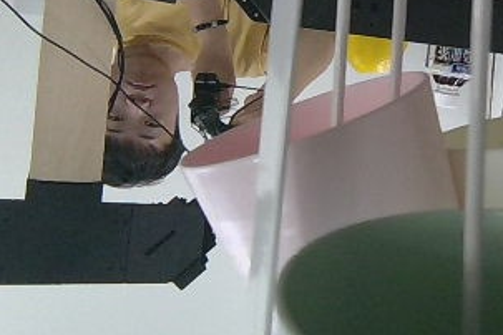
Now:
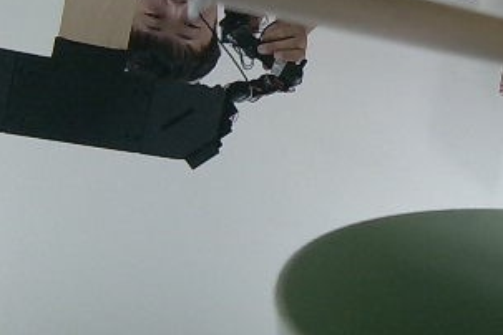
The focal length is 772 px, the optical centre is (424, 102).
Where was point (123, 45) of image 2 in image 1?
[97, 177]
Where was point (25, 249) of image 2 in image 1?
out of view
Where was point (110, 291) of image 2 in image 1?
out of view
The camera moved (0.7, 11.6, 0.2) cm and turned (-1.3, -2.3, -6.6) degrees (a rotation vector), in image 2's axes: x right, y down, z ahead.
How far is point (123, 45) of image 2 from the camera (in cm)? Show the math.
Match in image 1: (97, 177)
Lens distortion: small
Corrected for the turn = (97, 177) rotated by (1.3, 2.3, 6.6) degrees = (128, 123)
Shift in y = 123 − 45 = 78 px
Pixels from centre = 123 − 102 = 21 px
Depth = (focal length × move down − pixels from centre × move ahead) / shift = (772 × 11.6 − 21 × 0.2) / 78 = (8955.2 − 4.2) / 78 = 8951 / 78 = 114.8 cm
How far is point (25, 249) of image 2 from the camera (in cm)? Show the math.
Match in image 1: out of view, so can't triangulate
Depth by eye ≈ 250.8 cm
